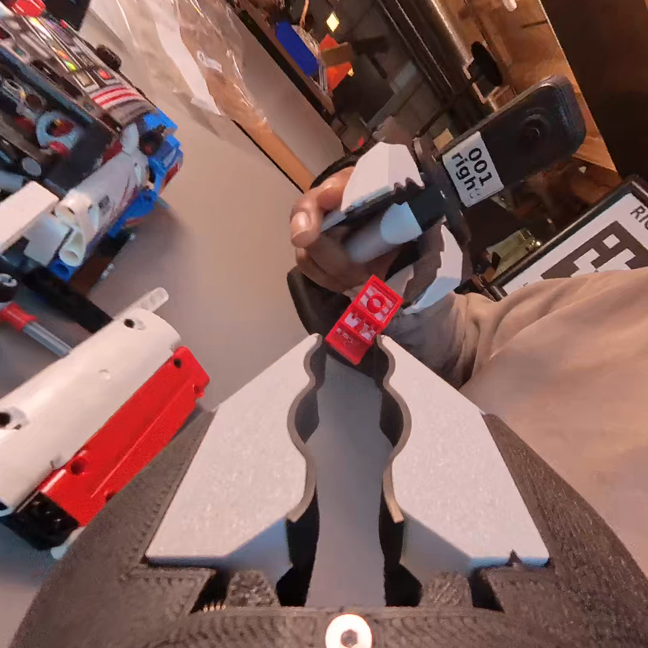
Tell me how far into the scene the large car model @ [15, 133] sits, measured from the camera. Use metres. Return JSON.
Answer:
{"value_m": 0.158}
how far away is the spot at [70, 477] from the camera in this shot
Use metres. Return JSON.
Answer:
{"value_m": 0.122}
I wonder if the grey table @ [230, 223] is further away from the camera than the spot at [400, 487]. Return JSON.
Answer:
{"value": true}
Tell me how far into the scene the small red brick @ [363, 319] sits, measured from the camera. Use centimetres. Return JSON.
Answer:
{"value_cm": 15.1}
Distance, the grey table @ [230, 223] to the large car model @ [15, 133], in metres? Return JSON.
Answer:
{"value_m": 0.232}
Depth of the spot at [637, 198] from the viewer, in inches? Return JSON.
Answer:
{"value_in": 26.9}
